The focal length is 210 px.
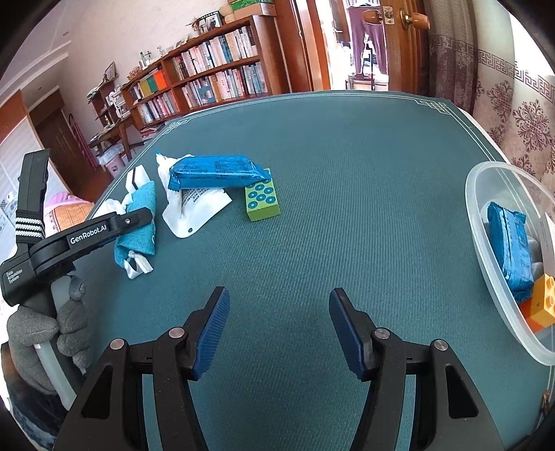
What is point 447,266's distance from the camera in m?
0.13

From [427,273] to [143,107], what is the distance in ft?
7.68

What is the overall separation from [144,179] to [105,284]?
0.520ft

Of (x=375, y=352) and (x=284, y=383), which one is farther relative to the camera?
(x=284, y=383)

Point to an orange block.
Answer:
(546, 302)

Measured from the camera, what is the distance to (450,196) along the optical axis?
166 mm

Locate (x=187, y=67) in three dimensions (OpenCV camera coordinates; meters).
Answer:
(-0.651, -1.191, 1.067)

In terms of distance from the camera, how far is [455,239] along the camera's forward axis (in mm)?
139

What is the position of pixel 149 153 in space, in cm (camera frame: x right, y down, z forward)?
(-30.2, -19.0, 40.8)

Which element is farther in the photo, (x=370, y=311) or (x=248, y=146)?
(x=248, y=146)

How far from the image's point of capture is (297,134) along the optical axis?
11.38 inches

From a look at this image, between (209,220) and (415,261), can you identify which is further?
(209,220)

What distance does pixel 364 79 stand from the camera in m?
2.15

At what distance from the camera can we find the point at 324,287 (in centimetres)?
14.8

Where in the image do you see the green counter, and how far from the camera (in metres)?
[347, 173], 0.215 metres

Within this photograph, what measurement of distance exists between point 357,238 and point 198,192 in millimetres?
161

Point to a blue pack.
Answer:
(509, 250)

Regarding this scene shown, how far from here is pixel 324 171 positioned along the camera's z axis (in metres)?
0.22

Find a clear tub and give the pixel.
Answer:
[485, 222]

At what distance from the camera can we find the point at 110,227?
0.14 metres

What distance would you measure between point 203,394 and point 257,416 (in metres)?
0.04
